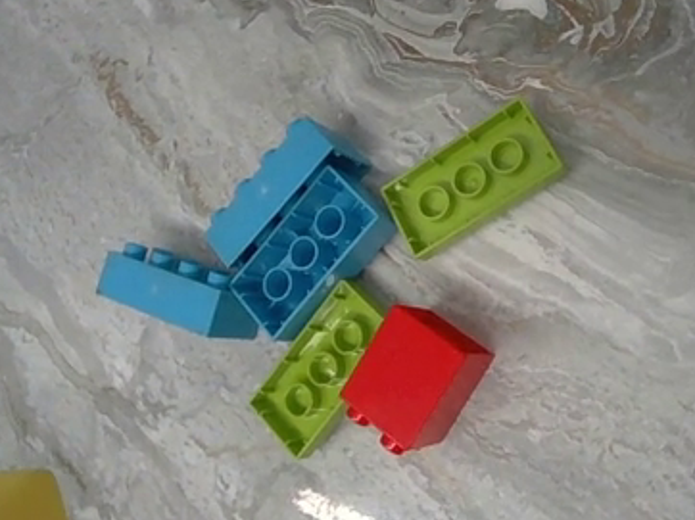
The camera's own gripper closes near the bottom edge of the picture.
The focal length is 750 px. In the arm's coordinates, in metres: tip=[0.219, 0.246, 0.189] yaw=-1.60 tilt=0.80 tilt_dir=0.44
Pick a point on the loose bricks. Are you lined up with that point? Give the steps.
Loose bricks: pixel (302, 242)
Where the gripper would land if it went straight down: (642, 435)
Gap right in the image ≈ -0.117 m
Gap up in the image ≈ 0.073 m
Image right, in the arm's axes = (cos(yaw), sin(yaw)) = (cos(-1.60), sin(-1.60)) = (-0.029, -1.000)
Image up, in the arm's axes = (-sin(yaw), cos(yaw)) = (1.000, -0.029)
Move = gap right × image right + gap up × image up = -0.117 × (-0.029, -1.000) + 0.073 × (1.000, -0.029) = (0.076, 0.115) m
Target = tip + move = (0.219, 0.246) + (0.076, 0.115) = (0.295, 0.361) m
Distance to move = √(0.076² + 0.115²) = 0.138 m
Lined up (within 0.02 m)? 0.138 ≥ 0.02, so no
